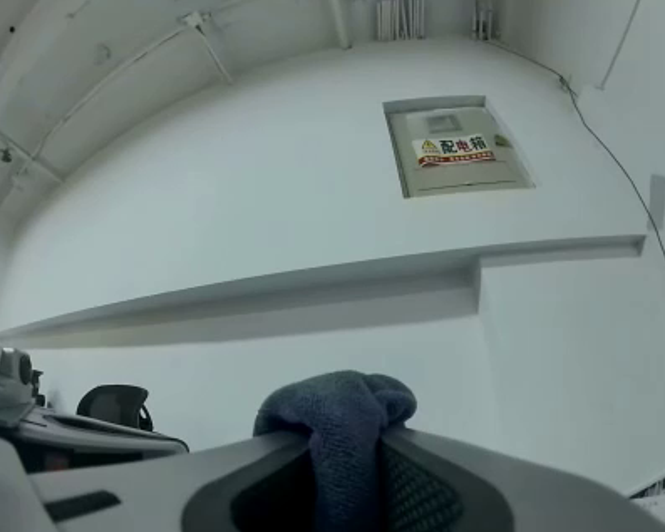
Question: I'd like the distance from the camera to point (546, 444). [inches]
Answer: about 17.1 inches

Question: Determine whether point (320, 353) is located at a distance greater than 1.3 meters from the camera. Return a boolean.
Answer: false

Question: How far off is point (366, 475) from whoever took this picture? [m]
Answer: about 0.075 meters

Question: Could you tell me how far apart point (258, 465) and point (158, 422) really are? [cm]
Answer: about 110.1 centimeters

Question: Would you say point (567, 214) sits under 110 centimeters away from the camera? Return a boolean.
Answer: true

